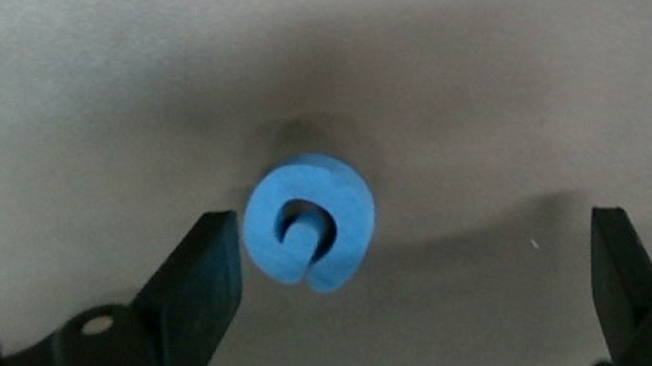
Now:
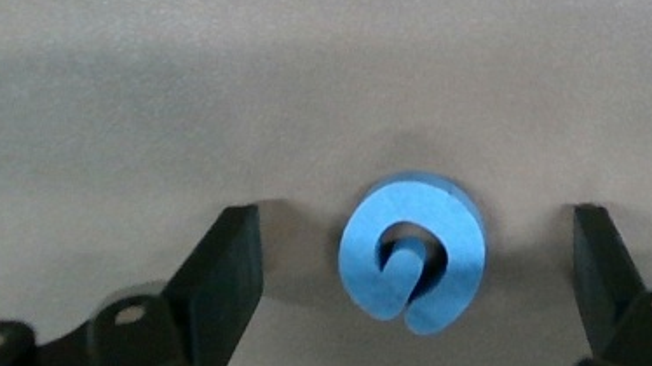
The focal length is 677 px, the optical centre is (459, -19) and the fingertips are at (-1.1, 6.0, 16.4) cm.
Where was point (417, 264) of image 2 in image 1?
[312, 234]
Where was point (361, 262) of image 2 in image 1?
[263, 237]
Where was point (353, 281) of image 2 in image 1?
[258, 254]
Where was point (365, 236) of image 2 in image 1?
[263, 215]
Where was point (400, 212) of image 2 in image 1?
[290, 192]
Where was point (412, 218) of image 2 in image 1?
[301, 196]
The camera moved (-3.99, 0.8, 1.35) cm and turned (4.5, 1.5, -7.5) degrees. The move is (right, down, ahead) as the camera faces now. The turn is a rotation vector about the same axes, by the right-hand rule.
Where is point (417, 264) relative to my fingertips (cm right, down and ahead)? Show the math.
In image 1: (312, 234)
Lens distortion: small
With the camera's turn undone = (312, 234) rotated by (-4.5, -1.5, 7.5) degrees = (252, 275)
Disparity in x = 252 − 417 = -165 px
Pixels from centre = 252 − 459 = -207 px
Depth = (focal length × move right − pixels from centre × move ahead) ÷ disparity = (677 × (-3.99) − (-207) × 1.35) ÷ (-165) = (-2701.23 − (-279.45)) ÷ (-165) = -2421.78 ÷ (-165) = 14.7 cm
Right of the camera = (x − centre x) × depth ÷ focal length = (417 − 459) × 14.7 ÷ 677 = -0.9 cm
Down from the camera = (y − centre y) × depth ÷ focal length = (264 − (-19)) × 14.7 ÷ 677 = 6.1 cm
Offset = (right, down, depth) − fingertips = (-0.9, 6.1, 14.7) − (-1.1, 6.0, 16.4) = (0.2, 0.1, -1.7) cm
Would closing now pinch that exact spot? yes
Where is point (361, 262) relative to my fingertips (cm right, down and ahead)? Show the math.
In image 1: (263, 237)
Lens distortion: small
With the camera's turn undone = (263, 237) rotated by (-4.5, -1.5, 7.5) degrees = (200, 272)
Disparity in x = 200 − 361 = -161 px
Pixels from centre = 200 − 459 = -259 px
Depth = (focal length × move right − pixels from centre × move ahead) ÷ disparity = (677 × (-3.99) − (-259) × 1.35) ÷ (-161) = (-2701.23 − (-349.65)) ÷ (-161) = -2351.58 ÷ (-161) = 14.6 cm
Right of the camera = (x − centre x) × depth ÷ focal length = (361 − 459) × 14.6 ÷ 677 = -2.1 cm
Down from the camera = (y − centre y) × depth ÷ focal length = (262 − (-19)) × 14.6 ÷ 677 = 6.1 cm
Offset = (right, down, depth) − fingertips = (-2.1, 6.1, 14.6) − (-1.1, 6.0, 16.4) = (-1.0, 0.1, -1.8) cm
Would closing now pinch that exact spot? yes
